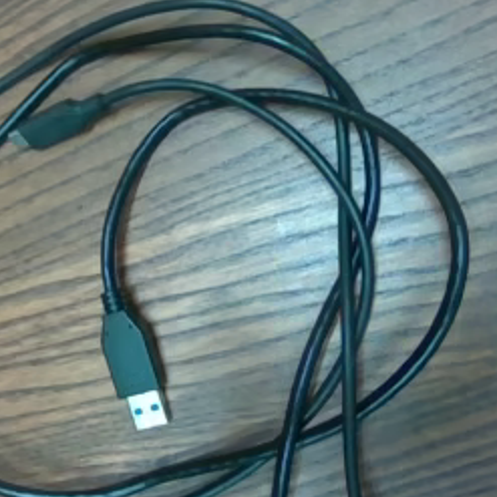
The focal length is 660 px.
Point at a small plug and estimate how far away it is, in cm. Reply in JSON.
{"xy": [125, 337], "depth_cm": 21.8}
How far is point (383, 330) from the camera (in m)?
0.205
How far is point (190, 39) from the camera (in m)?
0.233
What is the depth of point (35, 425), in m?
0.234
